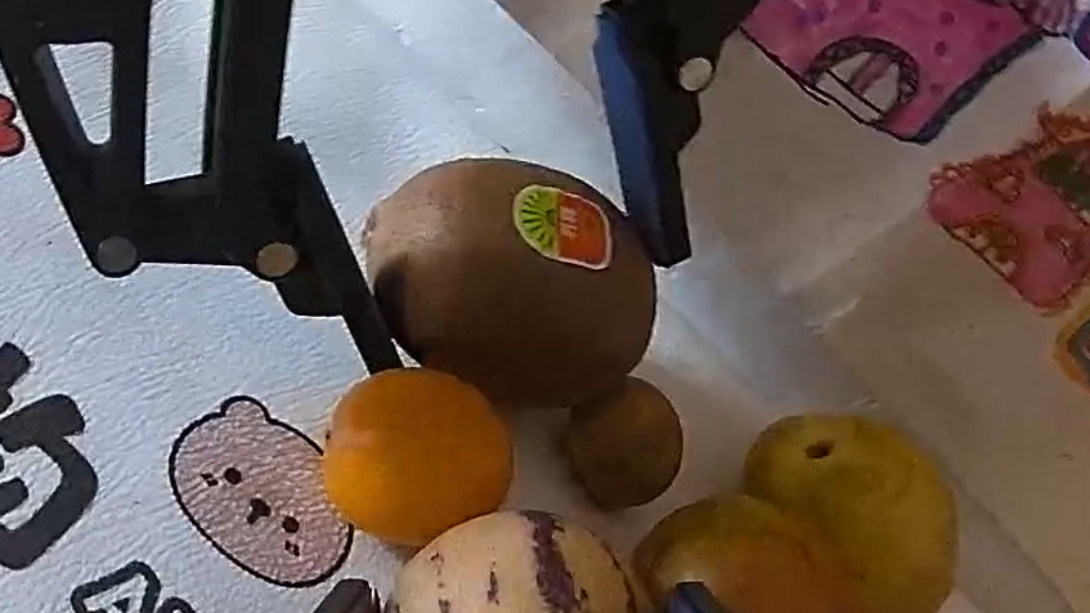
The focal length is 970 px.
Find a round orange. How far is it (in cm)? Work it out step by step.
Position in the image: (415, 450)
Edge pixels: (327, 495), (495, 411)
Size in the image = √((495 − 327)² + (495 − 411)²) = 188 px
Actual size ≈ 3.5 cm
Distance = focal length × actual size / size in the image = 970 × 3.5 / 188 = 18.1 cm
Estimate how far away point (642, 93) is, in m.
0.171
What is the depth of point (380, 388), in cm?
17.7
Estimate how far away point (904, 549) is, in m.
0.202
